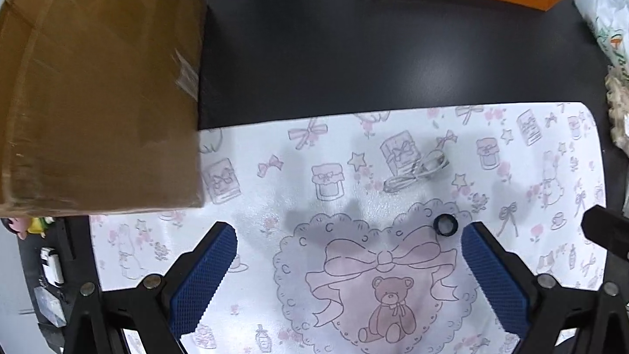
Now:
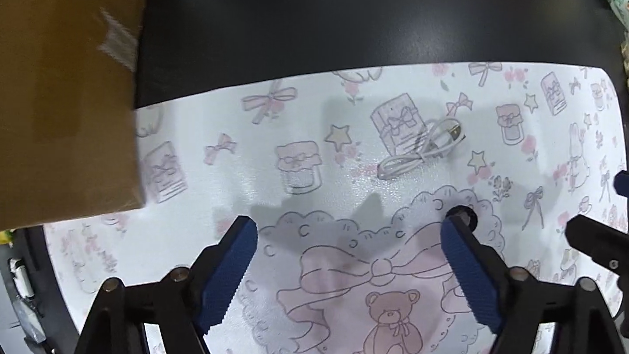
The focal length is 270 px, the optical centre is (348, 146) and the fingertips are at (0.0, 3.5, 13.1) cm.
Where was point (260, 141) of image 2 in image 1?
[300, 161]
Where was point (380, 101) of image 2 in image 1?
[387, 136]
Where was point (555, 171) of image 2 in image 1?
[528, 190]
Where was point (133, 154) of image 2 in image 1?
[196, 165]
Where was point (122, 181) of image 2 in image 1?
[190, 186]
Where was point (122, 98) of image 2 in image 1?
[190, 121]
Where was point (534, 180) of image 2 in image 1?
[508, 197]
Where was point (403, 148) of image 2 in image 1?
[403, 170]
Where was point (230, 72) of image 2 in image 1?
[275, 108]
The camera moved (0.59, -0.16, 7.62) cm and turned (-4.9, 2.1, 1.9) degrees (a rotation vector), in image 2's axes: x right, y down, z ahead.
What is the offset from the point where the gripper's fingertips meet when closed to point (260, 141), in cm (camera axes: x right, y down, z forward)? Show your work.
Match in image 1: (300, 161)
Lens distortion: too large to triangulate
Estimated depth ≈ 18.2 cm
Right of the camera ≈ -6.2 cm
Down from the camera ≈ -0.4 cm
From the fingertips = (right, down, depth) - fingertips = (-6.2, -0.4, 18.2) - (0.0, 3.5, 13.1) = (-6.2, -3.9, 5.1) cm
Between the fingers? no
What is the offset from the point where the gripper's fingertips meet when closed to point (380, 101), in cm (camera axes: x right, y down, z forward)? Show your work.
Match in image 1: (387, 136)
Lens distortion: small
With the camera's turn undone = (387, 136) rotated by (4.9, -2.1, -1.9) degrees = (376, 112)
Shift in y = 112 - 101 = 11 px
Pixels from centre = 112 - 146 = -34 px
Depth = (focal length × move down - pixels from centre × move ahead) / shift = (270 × (-0.16) - (-34) × 7.62) / 11 = (-43.2 - (-259.08)) / 11 = 215.88 / 11 = 19.6 cm
Right of the camera = (x - centre x) × depth / focal length = (380 - 348) × 19.6 / 270 = 2.3 cm
Down from the camera = (y - centre y) × depth / focal length = (101 - 146) × 19.6 / 270 = -3.3 cm
From the fingertips = (right, down, depth) - fingertips = (2.3, -3.3, 19.6) - (0.0, 3.5, 13.1) = (2.3, -6.8, 6.5) cm
Between the fingers? no
